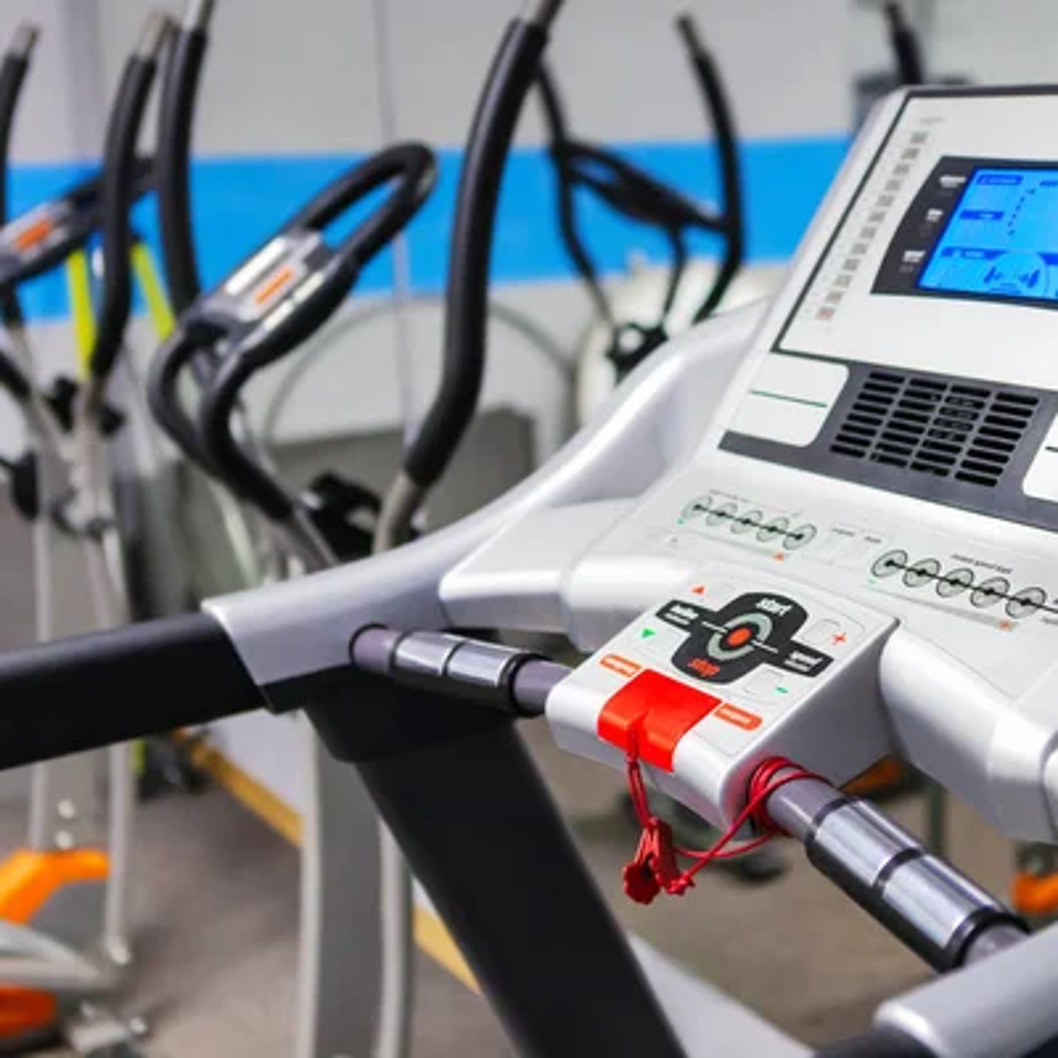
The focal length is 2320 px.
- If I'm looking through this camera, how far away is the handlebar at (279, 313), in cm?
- 214.2 centimetres
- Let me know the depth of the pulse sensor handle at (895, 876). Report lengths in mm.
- 1294 millimetres
